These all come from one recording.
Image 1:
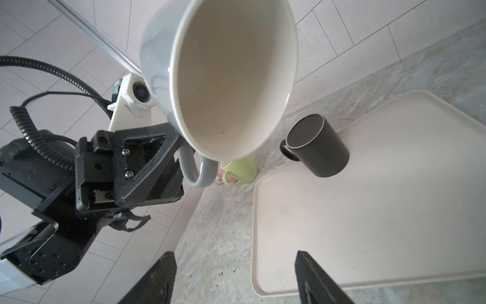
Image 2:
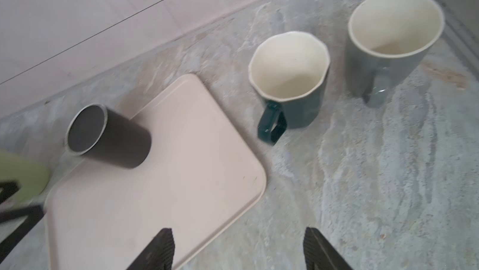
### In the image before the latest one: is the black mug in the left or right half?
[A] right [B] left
[A]

